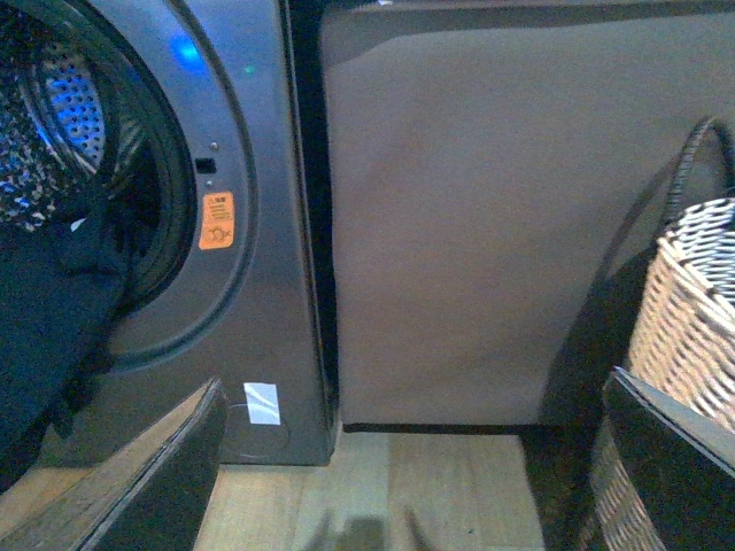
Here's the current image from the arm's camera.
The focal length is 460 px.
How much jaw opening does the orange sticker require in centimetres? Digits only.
2.7
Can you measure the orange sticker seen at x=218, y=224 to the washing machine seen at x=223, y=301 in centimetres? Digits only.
8.4
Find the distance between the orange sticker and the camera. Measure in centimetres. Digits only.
40.2
